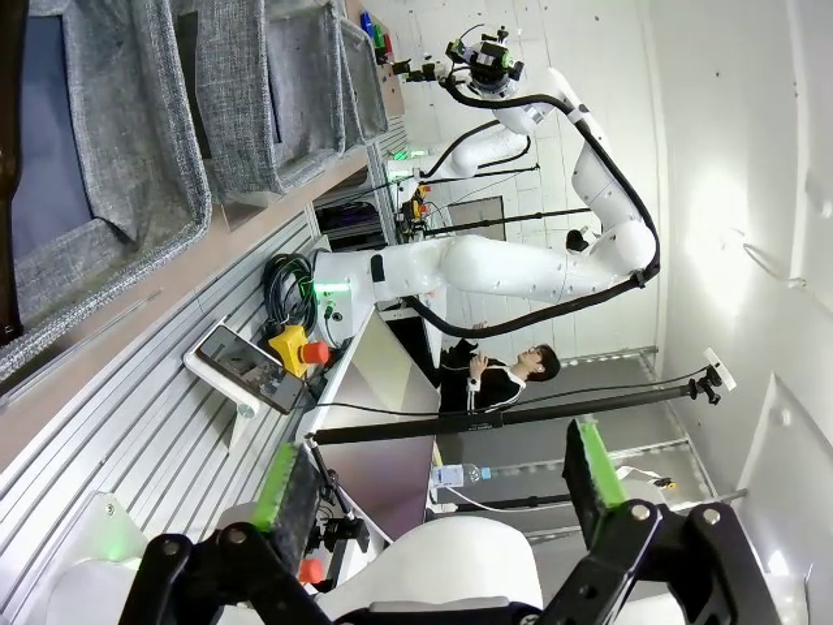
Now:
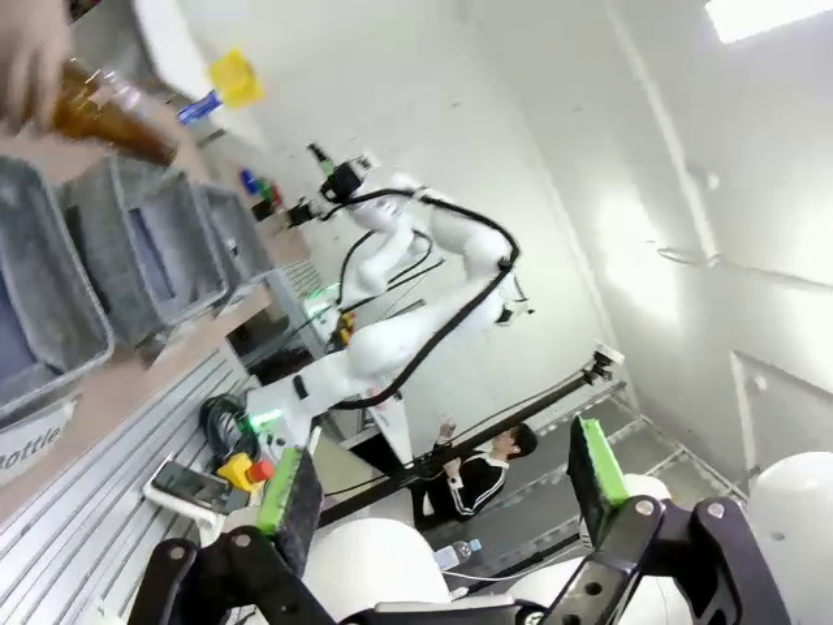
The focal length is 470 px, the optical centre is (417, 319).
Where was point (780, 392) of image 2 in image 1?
[799, 436]
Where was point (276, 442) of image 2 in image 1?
[334, 315]
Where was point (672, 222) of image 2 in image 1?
[771, 225]
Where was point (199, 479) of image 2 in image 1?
[252, 356]
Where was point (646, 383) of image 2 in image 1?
[677, 359]
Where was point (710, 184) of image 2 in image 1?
[823, 211]
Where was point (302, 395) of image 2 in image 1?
[377, 277]
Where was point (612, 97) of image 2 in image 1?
[761, 81]
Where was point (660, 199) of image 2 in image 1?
[768, 199]
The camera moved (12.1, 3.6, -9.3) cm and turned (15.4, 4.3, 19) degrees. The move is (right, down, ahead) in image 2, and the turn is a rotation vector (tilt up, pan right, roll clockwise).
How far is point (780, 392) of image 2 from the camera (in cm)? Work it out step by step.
In image 1: (799, 436)
Lens distortion: too large to triangulate
Depth by eye: about 184.0 cm
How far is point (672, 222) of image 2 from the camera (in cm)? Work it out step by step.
In image 1: (771, 225)
Lens distortion: too large to triangulate
Depth by eye: about 217.7 cm
